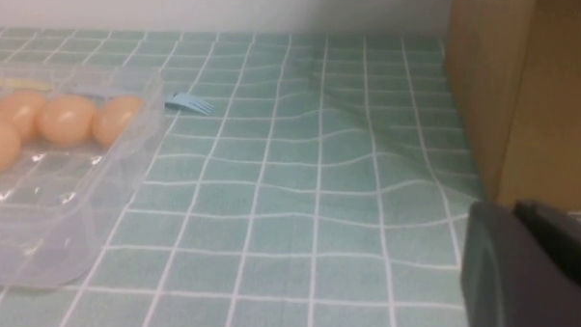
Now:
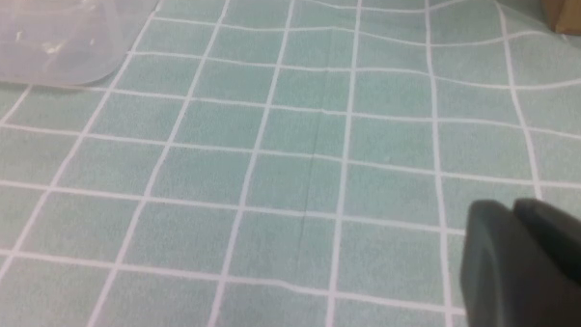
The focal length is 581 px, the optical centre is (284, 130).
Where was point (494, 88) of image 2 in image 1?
[444, 269]
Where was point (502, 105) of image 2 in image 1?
[452, 287]
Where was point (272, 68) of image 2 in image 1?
[238, 257]
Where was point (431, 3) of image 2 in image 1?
[382, 186]
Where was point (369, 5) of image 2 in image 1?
[327, 188]
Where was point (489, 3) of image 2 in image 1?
[434, 184]
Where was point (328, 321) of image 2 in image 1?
out of view
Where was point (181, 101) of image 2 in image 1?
[152, 296]
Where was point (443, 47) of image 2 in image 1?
[395, 229]
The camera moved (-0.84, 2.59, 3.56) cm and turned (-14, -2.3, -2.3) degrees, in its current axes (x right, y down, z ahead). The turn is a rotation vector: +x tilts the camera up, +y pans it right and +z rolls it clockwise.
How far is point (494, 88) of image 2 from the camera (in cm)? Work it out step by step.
Same point in image 1: (444, 269)
Lens distortion: small
Corrected for the turn = (444, 269) rotated by (14, 2.3, 2.3) degrees = (462, 132)
Disparity in y = 132 − 88 = 44 px
Pixels from centre = 132 − 130 = 2 px
Depth = (focal length × move down − pixels from centre × move ahead) ÷ disparity = (581 × 2.59 − 2 × 3.56) ÷ 44 = (1504.79 − 7.12) ÷ 44 = 1497.67 ÷ 44 = 34.0 cm
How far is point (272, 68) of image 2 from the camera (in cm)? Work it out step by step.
Same point in image 1: (238, 257)
Lens distortion: small
Corrected for the turn = (238, 257) rotated by (14, 2.3, 2.3) degrees = (260, 112)
Disparity in y = 112 − 68 = 44 px
Pixels from centre = 112 − 130 = -18 px
Depth = (focal length × move down − pixels from centre × move ahead) ÷ disparity = (581 × 2.59 − (-18) × 3.56) ÷ 44 = (1504.79 − (-64.08)) ÷ 44 = 1568.87 ÷ 44 = 35.7 cm
